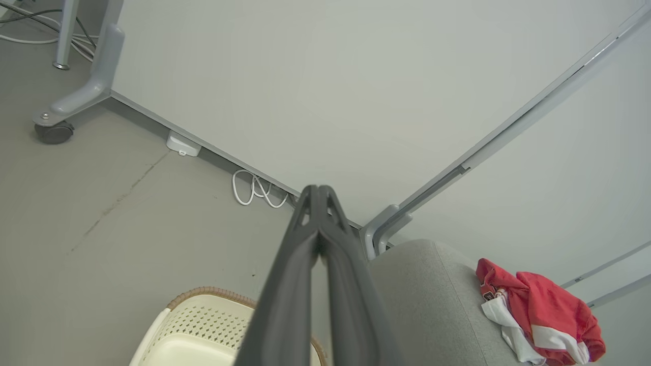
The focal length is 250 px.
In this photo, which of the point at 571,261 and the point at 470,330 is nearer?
the point at 470,330

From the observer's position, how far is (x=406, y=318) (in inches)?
21.56

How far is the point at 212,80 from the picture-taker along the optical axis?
0.635m

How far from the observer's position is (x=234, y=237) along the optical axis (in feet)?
2.212

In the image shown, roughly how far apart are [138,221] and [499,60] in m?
0.956

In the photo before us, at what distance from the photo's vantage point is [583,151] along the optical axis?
30.90 inches

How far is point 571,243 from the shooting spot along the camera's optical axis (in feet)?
3.541

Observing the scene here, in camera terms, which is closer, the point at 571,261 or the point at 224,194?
the point at 224,194

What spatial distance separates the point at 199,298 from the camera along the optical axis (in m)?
0.388

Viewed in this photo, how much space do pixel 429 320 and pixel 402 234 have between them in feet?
1.708

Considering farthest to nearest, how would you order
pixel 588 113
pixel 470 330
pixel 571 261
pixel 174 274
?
pixel 571 261 → pixel 588 113 → pixel 174 274 → pixel 470 330

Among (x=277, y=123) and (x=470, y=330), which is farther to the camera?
(x=277, y=123)

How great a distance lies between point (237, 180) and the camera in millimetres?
825

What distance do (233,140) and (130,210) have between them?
314 millimetres

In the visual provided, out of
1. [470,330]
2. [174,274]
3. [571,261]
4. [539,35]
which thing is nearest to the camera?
[470,330]

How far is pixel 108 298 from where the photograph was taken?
0.423 meters

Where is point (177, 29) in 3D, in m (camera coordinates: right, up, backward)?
(-0.346, 0.343, -0.564)

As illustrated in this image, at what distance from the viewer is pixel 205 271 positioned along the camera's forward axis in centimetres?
56.4

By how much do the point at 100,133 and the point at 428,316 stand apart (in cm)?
90.3

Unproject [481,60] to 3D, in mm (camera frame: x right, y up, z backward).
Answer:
(399, 297, -623)

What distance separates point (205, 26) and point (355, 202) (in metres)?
0.678

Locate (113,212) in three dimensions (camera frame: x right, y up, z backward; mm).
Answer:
(-457, -80, -520)

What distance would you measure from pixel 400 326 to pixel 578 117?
0.802 metres
